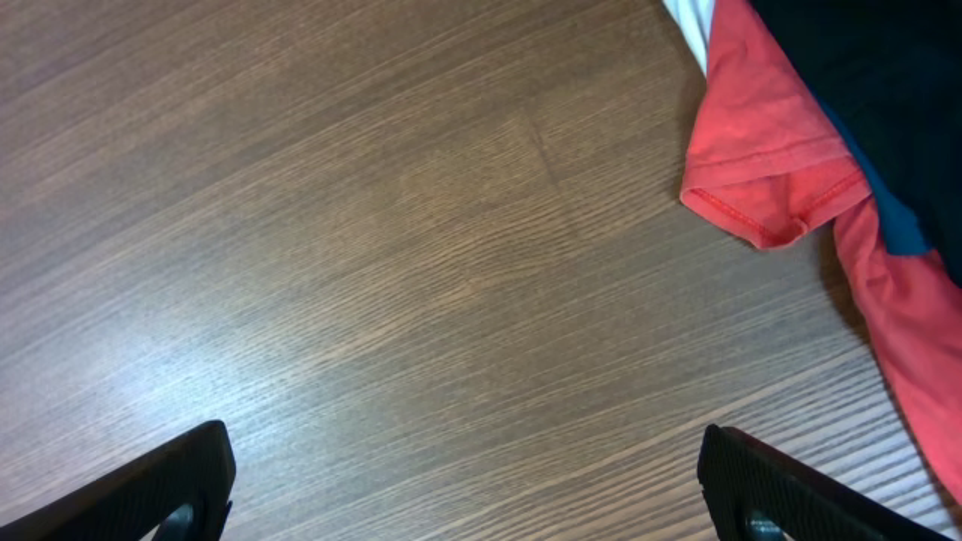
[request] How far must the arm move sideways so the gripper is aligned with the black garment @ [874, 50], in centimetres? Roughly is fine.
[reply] Right by 22 centimetres
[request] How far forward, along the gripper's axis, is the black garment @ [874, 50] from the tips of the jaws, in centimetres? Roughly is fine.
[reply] Approx. 23 centimetres
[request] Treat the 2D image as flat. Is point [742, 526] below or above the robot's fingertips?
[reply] Below
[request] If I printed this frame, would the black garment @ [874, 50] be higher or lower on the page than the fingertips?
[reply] Higher
